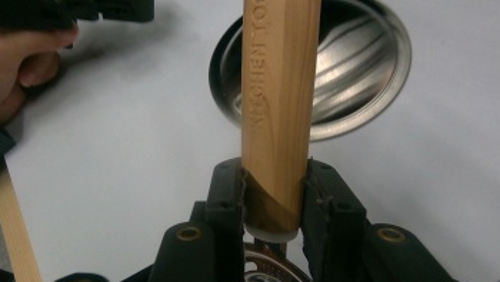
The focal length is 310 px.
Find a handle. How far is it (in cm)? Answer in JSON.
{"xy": [280, 92], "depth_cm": 8.8}
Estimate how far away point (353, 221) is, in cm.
7.5
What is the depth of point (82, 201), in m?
0.232
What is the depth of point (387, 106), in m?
0.203
